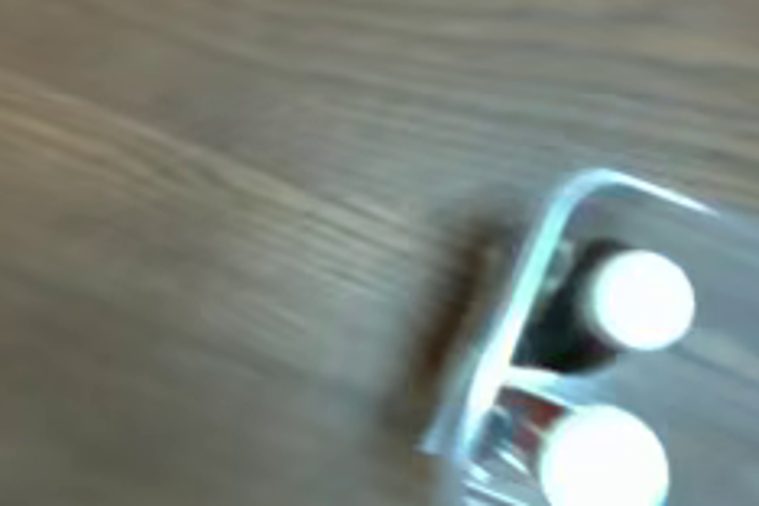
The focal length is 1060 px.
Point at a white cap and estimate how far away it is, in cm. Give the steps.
Position in the image: (604, 475)
Endpoints: (540, 471), (666, 471)
Span in pixels = 666 − 540 = 126 px
Real span ≈ 3.5 cm
Distance from the camera = focal length × real span ÷ span in pixels = 1060 × 3.5 ÷ 126 = 29.4 cm
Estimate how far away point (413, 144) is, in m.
0.44
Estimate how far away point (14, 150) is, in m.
0.43
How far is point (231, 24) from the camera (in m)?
0.43
